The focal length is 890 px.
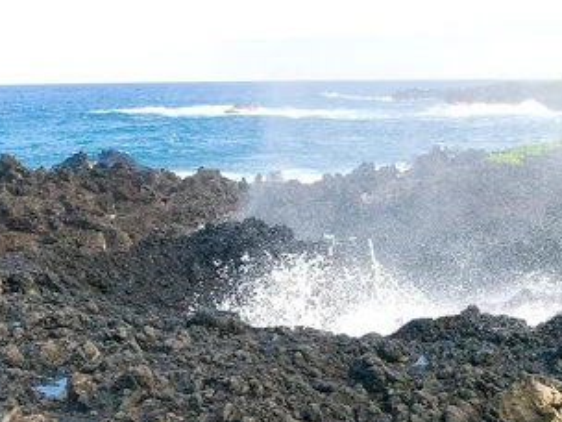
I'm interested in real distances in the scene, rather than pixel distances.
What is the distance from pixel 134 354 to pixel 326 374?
2007mm

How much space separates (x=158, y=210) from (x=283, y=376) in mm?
11375

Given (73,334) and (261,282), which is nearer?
(73,334)

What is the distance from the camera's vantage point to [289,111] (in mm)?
75218

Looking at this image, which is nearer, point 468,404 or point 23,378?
point 468,404

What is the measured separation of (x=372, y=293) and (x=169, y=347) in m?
3.91

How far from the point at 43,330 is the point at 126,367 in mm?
1805

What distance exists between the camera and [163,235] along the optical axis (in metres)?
16.6

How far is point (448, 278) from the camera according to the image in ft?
41.8

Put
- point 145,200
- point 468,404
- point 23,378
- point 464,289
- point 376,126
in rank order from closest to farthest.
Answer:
point 468,404 < point 23,378 < point 464,289 < point 145,200 < point 376,126

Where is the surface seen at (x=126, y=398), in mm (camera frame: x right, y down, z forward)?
(-1335, 1636, 7911)

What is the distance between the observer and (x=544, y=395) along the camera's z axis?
691 centimetres

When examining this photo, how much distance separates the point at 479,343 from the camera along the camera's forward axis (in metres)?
9.20

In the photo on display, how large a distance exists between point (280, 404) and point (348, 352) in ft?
5.05

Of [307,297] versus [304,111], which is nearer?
[307,297]

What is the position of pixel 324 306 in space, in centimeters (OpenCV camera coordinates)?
(59, 129, 1211)

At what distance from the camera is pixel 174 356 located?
9.11m

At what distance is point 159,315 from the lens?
11.0 m

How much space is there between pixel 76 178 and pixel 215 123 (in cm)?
4166

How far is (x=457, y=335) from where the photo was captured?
9.56 metres

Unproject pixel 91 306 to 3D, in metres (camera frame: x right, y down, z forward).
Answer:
(-2.28, 1.16, 11.11)

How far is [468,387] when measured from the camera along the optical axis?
773 centimetres

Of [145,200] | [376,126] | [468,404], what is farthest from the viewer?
[376,126]
